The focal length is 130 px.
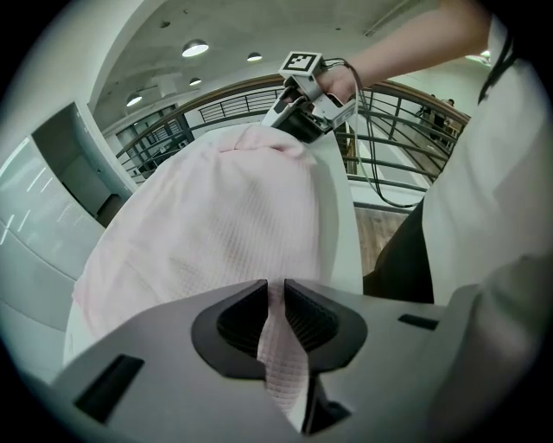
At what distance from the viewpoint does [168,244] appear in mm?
157

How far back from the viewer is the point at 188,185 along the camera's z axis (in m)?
0.238

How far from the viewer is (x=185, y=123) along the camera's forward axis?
90.2cm

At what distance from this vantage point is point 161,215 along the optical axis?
7.77 inches

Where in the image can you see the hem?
(275, 298)

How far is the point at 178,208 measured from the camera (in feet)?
0.663

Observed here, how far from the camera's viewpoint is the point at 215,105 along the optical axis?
4.979 metres
